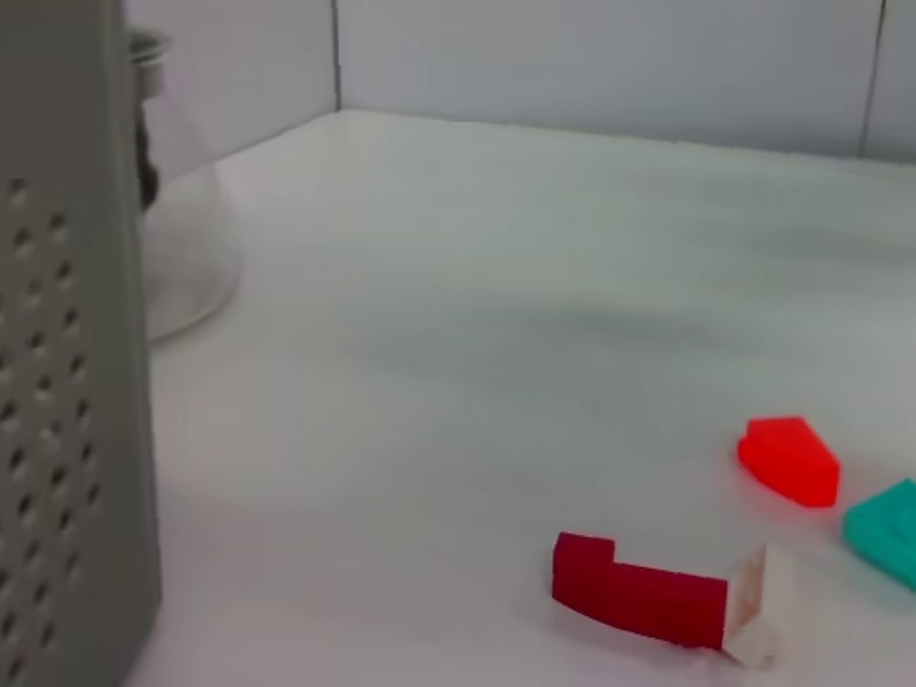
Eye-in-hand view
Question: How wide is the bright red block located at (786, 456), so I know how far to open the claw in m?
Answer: 0.024

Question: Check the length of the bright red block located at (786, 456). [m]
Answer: 0.034

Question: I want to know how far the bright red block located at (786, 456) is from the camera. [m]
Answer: 0.346

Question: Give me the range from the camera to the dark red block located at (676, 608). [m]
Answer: 0.280

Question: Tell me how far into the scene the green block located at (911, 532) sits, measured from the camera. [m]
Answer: 0.310

